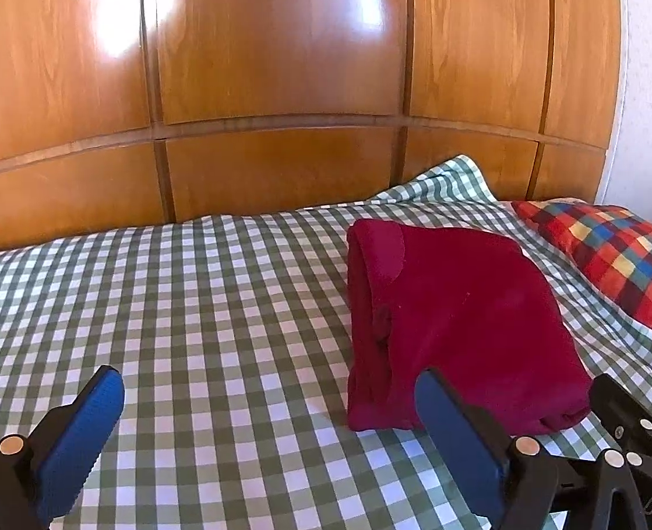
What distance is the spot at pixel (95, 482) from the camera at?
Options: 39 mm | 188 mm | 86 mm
188 mm
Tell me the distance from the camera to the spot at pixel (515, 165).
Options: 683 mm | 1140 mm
683 mm
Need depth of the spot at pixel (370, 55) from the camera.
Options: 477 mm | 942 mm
477 mm
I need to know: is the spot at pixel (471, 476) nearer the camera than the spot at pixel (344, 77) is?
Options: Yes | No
Yes
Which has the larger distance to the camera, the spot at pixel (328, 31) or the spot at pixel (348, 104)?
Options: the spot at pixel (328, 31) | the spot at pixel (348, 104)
the spot at pixel (348, 104)
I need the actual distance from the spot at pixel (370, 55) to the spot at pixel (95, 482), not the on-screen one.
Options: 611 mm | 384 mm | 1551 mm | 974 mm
611 mm
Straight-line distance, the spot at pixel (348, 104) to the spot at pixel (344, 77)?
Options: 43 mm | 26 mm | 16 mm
43 mm
